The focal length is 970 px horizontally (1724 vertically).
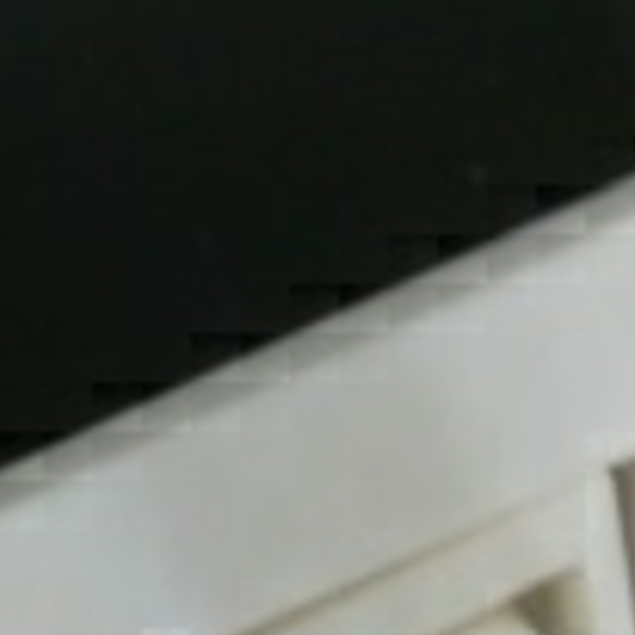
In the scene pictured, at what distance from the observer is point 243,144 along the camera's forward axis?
0.177 m

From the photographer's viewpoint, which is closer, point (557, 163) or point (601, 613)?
point (601, 613)

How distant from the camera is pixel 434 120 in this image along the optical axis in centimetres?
18.0

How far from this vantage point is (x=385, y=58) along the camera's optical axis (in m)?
0.179

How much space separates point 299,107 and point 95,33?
3.7cm

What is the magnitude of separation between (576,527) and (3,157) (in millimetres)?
105

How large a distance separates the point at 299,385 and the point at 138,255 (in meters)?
0.040

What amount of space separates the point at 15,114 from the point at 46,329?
0.88 inches

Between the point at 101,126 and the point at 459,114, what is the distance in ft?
0.212

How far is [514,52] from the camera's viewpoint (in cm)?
18.1

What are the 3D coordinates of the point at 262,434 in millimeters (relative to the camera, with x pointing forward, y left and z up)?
(152, 9, -10)

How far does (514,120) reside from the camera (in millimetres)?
182

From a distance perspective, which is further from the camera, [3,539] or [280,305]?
[280,305]

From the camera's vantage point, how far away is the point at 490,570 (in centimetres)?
16.0

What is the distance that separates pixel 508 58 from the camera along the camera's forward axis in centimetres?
18.1

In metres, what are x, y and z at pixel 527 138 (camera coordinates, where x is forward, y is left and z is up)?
(0.182, -0.038, 0.018)

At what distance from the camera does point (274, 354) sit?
0.172 meters

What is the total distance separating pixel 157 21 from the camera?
175 millimetres

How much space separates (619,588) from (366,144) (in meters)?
0.061

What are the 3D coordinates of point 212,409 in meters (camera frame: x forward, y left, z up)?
(0.154, 0.017, -0.008)

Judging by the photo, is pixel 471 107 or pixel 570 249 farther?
pixel 471 107
